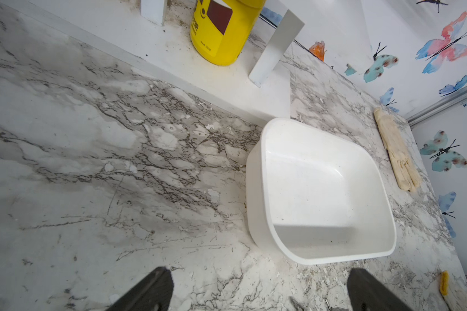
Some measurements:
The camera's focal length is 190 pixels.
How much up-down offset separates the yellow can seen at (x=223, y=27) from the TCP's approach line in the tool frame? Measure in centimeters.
up: 12.9

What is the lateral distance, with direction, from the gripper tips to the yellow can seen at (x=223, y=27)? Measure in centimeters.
left: 4.2

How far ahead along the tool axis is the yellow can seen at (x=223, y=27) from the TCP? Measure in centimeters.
21.2

